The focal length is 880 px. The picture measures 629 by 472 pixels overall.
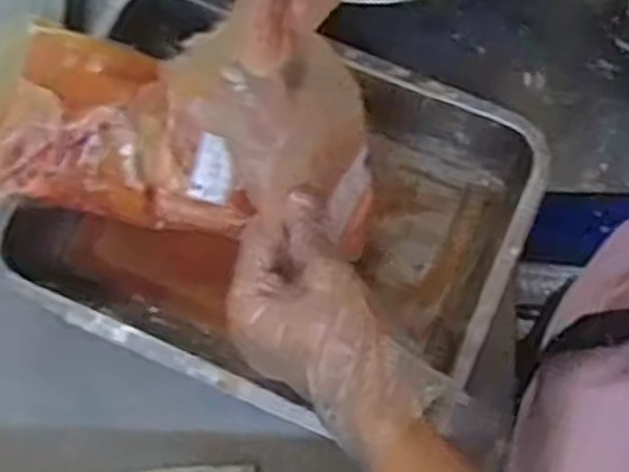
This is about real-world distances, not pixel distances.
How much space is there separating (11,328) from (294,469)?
0.249 metres

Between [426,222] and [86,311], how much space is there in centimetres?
26.3

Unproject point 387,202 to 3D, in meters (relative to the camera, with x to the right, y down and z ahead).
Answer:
(0.058, -0.026, 0.692)

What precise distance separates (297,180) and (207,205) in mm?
146

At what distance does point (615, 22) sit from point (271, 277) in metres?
0.399

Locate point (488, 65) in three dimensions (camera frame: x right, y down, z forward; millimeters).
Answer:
(143, -139, 718)

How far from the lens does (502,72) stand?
718mm

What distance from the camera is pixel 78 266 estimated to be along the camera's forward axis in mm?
676

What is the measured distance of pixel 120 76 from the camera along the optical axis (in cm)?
62.9

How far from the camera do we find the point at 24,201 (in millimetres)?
639

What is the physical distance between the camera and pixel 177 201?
652 mm

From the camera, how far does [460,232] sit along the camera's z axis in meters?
0.680

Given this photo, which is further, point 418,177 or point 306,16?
point 418,177

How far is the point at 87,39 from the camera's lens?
2.065 ft

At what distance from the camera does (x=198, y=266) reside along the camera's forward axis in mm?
692

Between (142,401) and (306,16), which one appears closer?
(306,16)

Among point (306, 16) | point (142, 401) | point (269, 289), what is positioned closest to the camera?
point (306, 16)

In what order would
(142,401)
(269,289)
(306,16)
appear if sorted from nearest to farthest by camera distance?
(306,16) < (269,289) < (142,401)

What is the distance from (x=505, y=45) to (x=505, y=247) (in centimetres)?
19.8

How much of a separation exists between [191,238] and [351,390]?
0.861 ft

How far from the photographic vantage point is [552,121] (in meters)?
0.708

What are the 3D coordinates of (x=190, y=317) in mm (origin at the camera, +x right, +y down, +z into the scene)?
(-95, 63, 680)

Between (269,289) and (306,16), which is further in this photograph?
(269,289)
